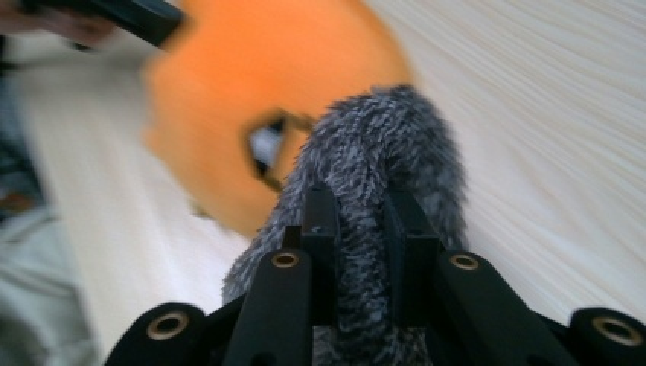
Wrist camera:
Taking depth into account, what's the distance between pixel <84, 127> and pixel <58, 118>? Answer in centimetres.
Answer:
About 2.8 cm.
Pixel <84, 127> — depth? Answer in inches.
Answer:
Estimated at 9.8 in.
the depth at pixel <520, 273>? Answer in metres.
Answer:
0.167 m or so.
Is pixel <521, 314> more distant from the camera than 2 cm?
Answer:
Yes
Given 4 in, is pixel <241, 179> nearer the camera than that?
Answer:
No
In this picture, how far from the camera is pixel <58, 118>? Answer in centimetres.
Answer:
Approximately 25.7 cm.
